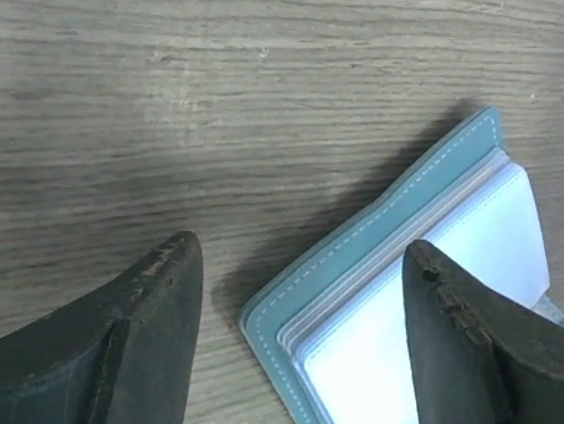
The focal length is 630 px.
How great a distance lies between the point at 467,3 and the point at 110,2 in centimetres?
11.1

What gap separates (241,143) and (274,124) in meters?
0.011

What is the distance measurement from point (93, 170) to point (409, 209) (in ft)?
0.290

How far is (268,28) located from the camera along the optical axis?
15.1 cm

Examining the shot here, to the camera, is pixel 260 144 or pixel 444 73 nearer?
pixel 260 144

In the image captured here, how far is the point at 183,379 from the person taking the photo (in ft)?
0.418

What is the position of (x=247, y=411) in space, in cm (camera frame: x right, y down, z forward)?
(-1.0, 5.6, 18.1)

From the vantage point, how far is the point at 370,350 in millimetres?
176

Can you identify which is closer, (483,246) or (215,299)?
(215,299)

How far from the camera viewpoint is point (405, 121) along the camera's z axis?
0.185 meters

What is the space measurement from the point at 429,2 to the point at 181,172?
0.293ft

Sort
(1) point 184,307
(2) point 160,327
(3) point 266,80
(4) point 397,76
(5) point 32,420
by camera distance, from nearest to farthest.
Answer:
(5) point 32,420 → (2) point 160,327 → (1) point 184,307 → (3) point 266,80 → (4) point 397,76

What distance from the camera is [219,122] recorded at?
5.95 inches

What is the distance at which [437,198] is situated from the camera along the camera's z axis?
18.2cm

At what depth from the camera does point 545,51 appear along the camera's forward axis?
0.700 ft

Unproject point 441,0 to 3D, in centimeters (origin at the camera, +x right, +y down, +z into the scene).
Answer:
(4.7, -6.3, 18.0)

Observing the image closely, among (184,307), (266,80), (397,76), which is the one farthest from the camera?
(397,76)

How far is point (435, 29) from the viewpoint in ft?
0.596

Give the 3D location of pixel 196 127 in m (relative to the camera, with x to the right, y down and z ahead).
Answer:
(-0.020, -0.020, 0.148)

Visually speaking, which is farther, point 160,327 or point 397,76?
point 397,76

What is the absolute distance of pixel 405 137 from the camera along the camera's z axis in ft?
0.612

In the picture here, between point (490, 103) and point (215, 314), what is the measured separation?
114mm

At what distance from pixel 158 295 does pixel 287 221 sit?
6.8 cm
